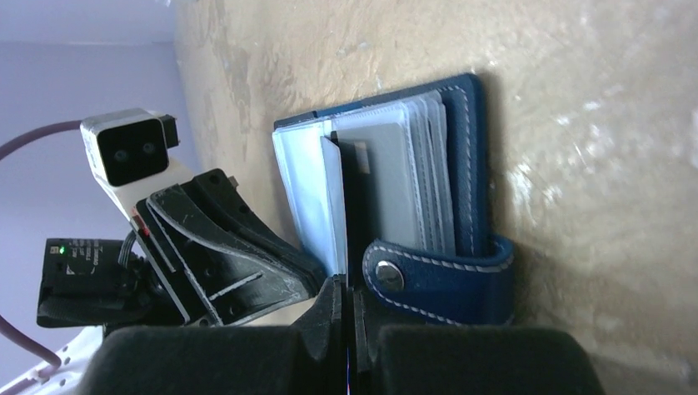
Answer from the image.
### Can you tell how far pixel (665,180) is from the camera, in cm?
6.2

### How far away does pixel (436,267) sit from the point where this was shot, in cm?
9.8

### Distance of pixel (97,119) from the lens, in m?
0.238

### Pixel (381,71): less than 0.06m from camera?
No

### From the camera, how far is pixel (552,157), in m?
0.079

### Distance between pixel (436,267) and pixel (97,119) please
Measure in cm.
24.5

